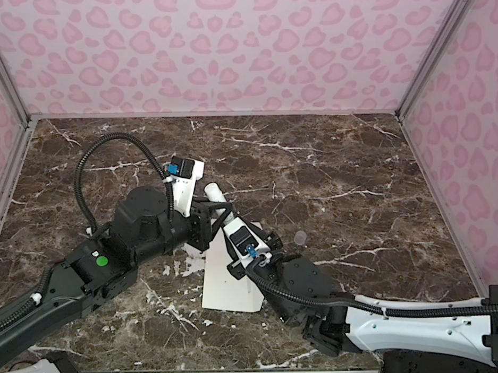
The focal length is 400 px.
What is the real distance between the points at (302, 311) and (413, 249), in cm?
50.0
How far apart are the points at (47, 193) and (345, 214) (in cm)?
77.7
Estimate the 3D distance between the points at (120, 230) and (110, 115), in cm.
76.8
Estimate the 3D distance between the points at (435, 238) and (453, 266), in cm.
7.1
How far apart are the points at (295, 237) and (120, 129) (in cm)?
59.0
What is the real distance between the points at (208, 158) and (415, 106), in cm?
65.8
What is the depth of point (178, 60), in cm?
112.6
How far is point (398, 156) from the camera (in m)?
1.13
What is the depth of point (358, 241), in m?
0.96
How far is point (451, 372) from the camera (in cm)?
55.4
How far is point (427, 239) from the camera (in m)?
0.96
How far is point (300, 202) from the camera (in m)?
1.03
